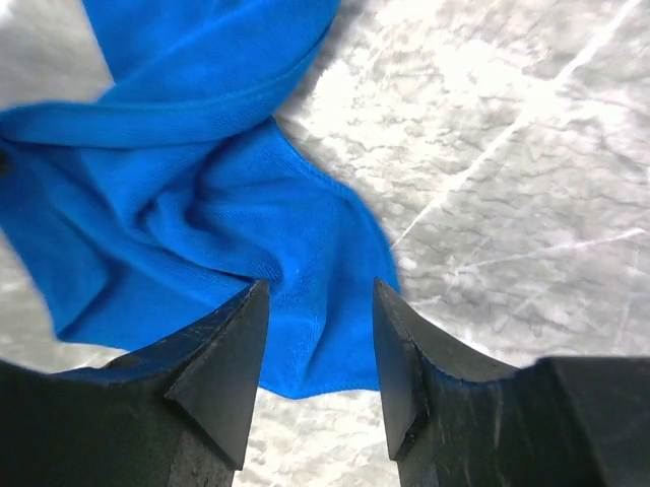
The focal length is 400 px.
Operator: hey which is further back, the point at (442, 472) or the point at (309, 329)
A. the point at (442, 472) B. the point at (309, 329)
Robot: B. the point at (309, 329)
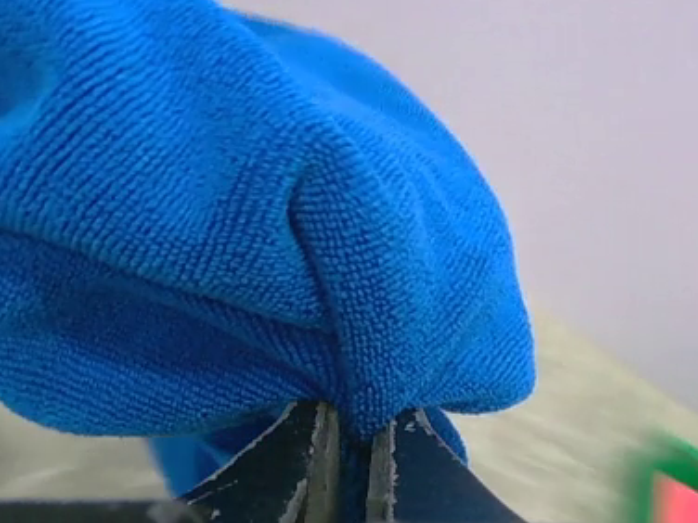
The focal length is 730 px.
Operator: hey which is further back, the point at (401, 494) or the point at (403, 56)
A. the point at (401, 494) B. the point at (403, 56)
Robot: B. the point at (403, 56)
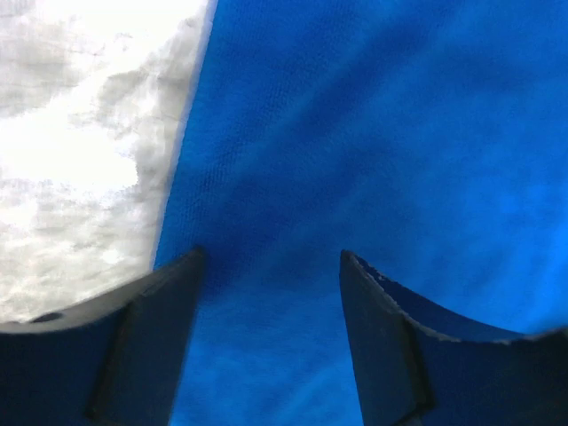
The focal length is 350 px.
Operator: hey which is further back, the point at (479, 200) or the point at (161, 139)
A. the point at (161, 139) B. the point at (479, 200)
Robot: B. the point at (479, 200)
